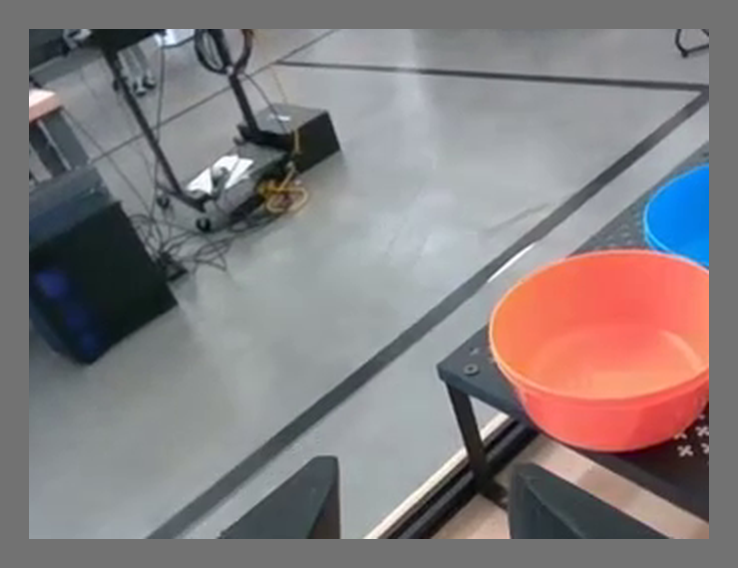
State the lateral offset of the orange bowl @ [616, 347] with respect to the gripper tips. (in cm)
right 12.7 centimetres

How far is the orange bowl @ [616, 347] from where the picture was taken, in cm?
36.5 centimetres

